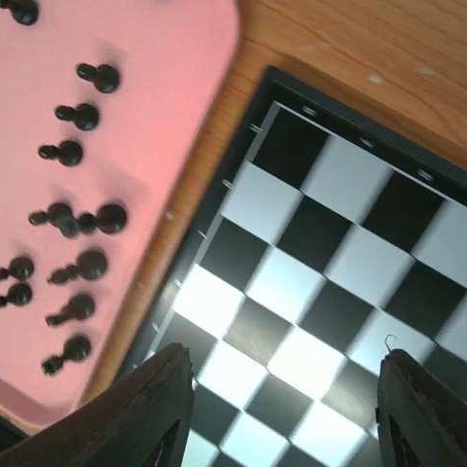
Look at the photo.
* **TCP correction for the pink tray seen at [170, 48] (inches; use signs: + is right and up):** (-2.6, 2.9)
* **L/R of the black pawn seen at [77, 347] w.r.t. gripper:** left
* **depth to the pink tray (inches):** 8.1
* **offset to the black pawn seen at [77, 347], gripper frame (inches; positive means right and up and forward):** (-5.4, -3.9, 4.5)
